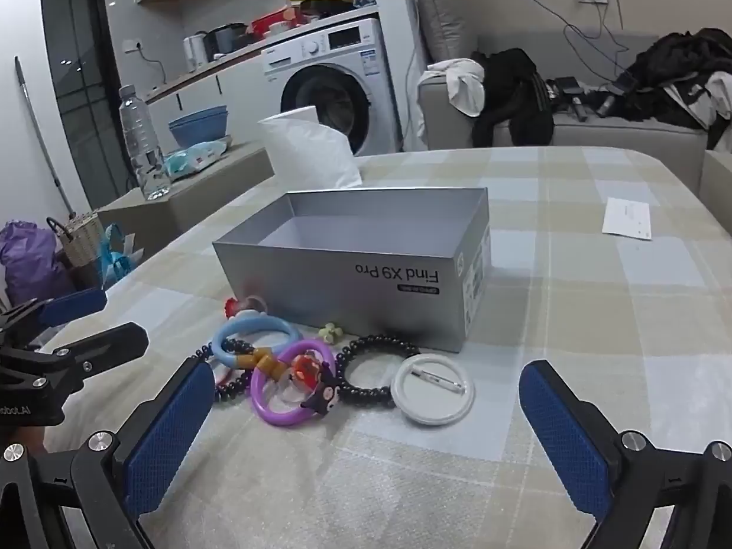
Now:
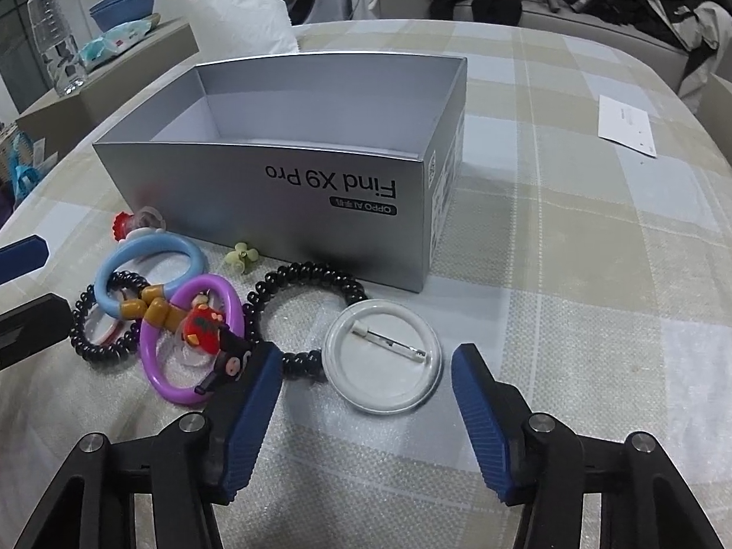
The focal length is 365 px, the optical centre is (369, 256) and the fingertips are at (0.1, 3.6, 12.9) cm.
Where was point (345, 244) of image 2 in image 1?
[406, 318]
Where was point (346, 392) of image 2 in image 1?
[409, 411]
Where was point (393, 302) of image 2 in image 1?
[439, 355]
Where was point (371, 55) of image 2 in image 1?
[420, 189]
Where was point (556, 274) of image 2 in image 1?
[559, 335]
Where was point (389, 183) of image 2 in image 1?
[434, 272]
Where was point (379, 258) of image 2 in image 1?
[429, 328]
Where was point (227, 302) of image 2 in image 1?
[324, 355]
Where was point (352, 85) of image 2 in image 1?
[406, 212]
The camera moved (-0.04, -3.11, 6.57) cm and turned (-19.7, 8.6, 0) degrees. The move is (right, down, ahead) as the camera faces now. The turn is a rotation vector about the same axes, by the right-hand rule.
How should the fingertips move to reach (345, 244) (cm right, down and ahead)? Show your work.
Same point in image 1: (406, 318)
Lens distortion: small
Corrected for the turn = (406, 318) rotated by (19.7, -8.6, 0) degrees = (351, 191)
Disparity in y = 191 - 244 = -53 px
Pixels from centre = 191 - 256 = -65 px
Depth = (focal length * move down - pixels from centre * move ahead) / disparity = (365 * (-3.11) - (-65) * 6.57) / (-53) = (-1135.15 - (-427.05)) / (-53) = -708.1 / (-53) = 13.4 cm
Right of the camera = (x - centre x) * depth / focal length = (345 - 369) * 13.4 / 365 = -0.9 cm
Down from the camera = (y - centre y) * depth / focal length = (244 - 256) * 13.4 / 365 = -0.4 cm
From the fingertips = (right, down, depth) - fingertips = (-0.9, -0.4, 13.4) - (0.1, 3.6, 12.9) = (-1.0, -4.0, 0.5) cm
Between the fingers? no
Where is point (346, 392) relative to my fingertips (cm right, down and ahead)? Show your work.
Same point in image 1: (409, 411)
Lens distortion: small
Corrected for the turn = (409, 411) rotated by (19.7, -8.6, 0) degrees = (353, 277)
Disparity in y = 277 - 392 = -115 px
Pixels from centre = 277 - 256 = 21 px
Depth = (focal length * move down - pixels from centre * move ahead) / disparity = (365 * (-3.11) - 21 * 6.57) / (-115) = (-1135.15 - 137.97) / (-115) = -1273.12 / (-115) = 11.1 cm
Right of the camera ≈ -0.7 cm
Down from the camera ≈ 4.4 cm
From the fingertips = (right, down, depth) - fingertips = (-0.7, 4.4, 11.1) - (0.1, 3.6, 12.9) = (-0.8, 0.8, -1.8) cm
Between the fingers? yes
